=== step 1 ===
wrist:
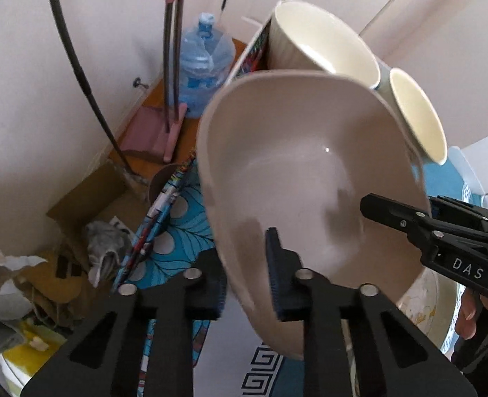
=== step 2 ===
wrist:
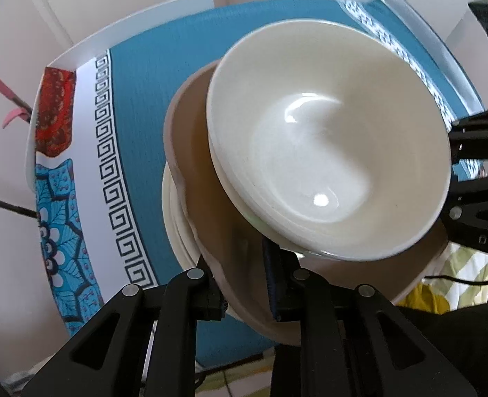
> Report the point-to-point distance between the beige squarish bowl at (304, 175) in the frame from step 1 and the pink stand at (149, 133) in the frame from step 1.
Straight line: 87.1 centimetres.
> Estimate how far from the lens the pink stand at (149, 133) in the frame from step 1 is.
It's roughly 83.7 centimetres from the lens.
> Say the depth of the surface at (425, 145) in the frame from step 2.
It's roughly 8.3 centimetres from the lens.
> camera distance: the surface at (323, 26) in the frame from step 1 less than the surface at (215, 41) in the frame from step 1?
yes
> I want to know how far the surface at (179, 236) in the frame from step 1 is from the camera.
The surface at (179, 236) in the frame from step 1 sits about 12.0 centimetres away.
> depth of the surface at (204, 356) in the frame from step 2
It's 13.5 centimetres away.
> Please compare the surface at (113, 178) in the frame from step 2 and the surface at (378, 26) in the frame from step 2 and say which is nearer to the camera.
That's the surface at (113, 178) in the frame from step 2.
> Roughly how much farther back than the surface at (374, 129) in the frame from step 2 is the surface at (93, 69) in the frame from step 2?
Around 7.0 centimetres deeper.
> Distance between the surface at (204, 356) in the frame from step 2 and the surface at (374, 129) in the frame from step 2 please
approx 20.7 centimetres
